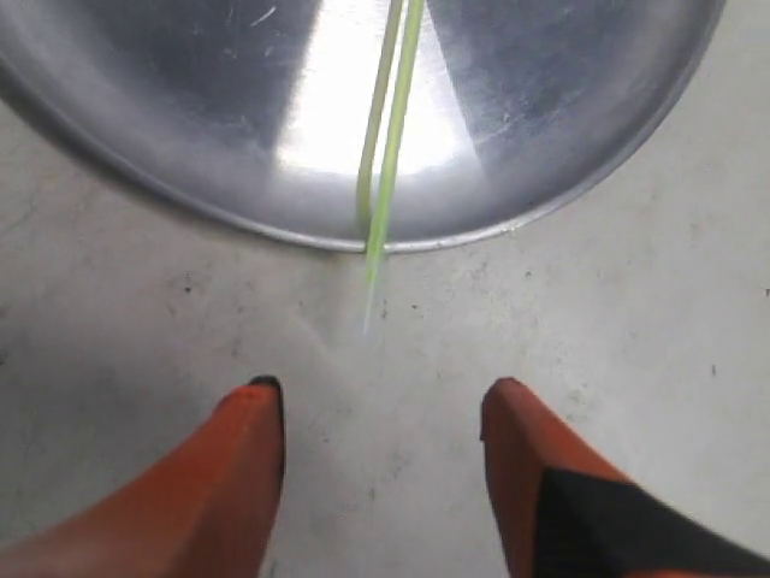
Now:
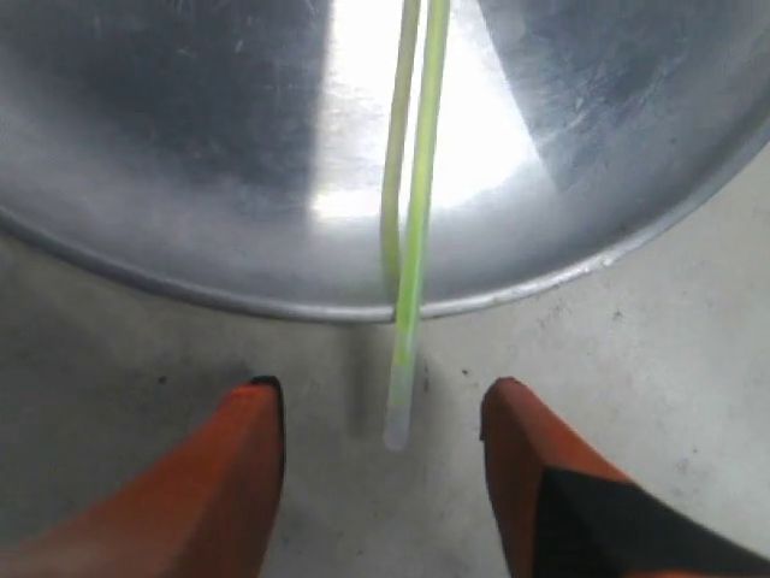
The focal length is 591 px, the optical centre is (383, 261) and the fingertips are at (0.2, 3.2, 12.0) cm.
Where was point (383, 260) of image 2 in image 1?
[357, 208]
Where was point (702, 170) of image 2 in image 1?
[590, 167]
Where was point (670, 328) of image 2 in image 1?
[567, 287]
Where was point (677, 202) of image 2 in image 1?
[571, 188]
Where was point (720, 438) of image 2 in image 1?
[604, 378]
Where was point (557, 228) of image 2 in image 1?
[485, 199]
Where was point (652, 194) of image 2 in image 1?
[554, 182]
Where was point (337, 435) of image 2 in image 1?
[314, 343]
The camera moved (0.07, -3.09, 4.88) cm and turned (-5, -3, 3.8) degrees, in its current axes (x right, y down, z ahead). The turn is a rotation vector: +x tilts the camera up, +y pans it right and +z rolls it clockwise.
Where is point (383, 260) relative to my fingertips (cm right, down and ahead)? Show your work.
Match in image 1: (357, 208)
Lens distortion: small
With the camera's turn undone = (357, 208) rotated by (5, 3, -3.8) degrees = (383, 156)
Parallax in y = 156 - 260 = -104 px
Pixels from centre = 156 - 261 = -105 px
Depth = (focal length * move down - pixels from centre * move ahead) / parallax = (591 * (-3.09) - (-105) * 4.88) / (-104) = (-1826.19 - (-512.4)) / (-104) = -1313.79 / (-104) = 12.6 cm
Right of the camera = (x - centre x) * depth / focal length = (383 - 383) * 12.6 / 591 = 0.0 cm
Down from the camera = (y - centre y) * depth / focal length = (260 - 261) * 12.6 / 591 = 0.0 cm
From the fingertips = (right, down, depth) - fingertips = (0.0, 0.0, 12.6) - (0.2, 3.2, 12.0) = (-0.2, -3.2, 0.6) cm
Would the fingertips close on that exact spot? no
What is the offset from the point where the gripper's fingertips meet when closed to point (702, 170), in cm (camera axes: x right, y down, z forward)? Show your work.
Match in image 1: (590, 167)
Lens distortion: small
With the camera's turn undone = (590, 167) rotated by (5, 3, -3.8) degrees = (621, 96)
Parallax in x = 621 - 702 = -81 px
Pixels from centre = 621 - 383 = 238 px
Depth = (focal length * move right - pixels from centre * move ahead) / parallax = (591 * 0.07 - 238 * 4.88) / (-81) = (41.37 - 1161.44) / (-81) = -1120.07 / (-81) = 13.8 cm
Right of the camera = (x - centre x) * depth / focal length = (702 - 383) * 13.8 / 591 = 7.4 cm
Down from the camera = (y - centre y) * depth / focal length = (170 - 261) * 13.8 / 591 = -2.1 cm
From the fingertips = (right, down, depth) - fingertips = (7.4, -2.1, 13.8) - (0.2, 3.2, 12.0) = (7.2, -5.3, 1.8) cm
Would the fingertips close on that exact spot? no
